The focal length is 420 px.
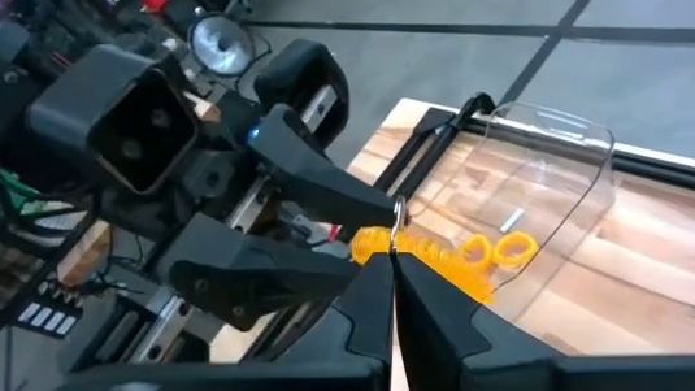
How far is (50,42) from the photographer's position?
0.21 meters

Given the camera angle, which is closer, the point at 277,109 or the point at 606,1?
the point at 277,109

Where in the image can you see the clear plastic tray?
(547,166)

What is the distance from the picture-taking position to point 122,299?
0.16 m

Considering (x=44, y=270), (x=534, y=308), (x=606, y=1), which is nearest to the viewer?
(x=534, y=308)

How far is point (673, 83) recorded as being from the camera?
147.7 cm

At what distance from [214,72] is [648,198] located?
143.11 inches

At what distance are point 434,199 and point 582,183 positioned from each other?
0.22m

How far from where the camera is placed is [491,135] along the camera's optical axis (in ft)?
2.27

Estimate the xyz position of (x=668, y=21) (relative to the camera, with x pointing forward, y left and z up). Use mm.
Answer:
(1639, -1275, 691)

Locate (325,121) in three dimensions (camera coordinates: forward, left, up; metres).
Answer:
(0.235, 0.012, 0.041)

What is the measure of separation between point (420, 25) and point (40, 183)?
2.81m

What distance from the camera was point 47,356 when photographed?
2.91 m

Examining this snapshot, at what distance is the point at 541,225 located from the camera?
557 mm

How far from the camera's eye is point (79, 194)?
21.8 cm

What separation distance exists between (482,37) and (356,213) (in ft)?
7.86

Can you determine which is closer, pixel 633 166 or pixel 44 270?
pixel 633 166

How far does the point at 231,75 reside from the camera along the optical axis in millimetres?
3713
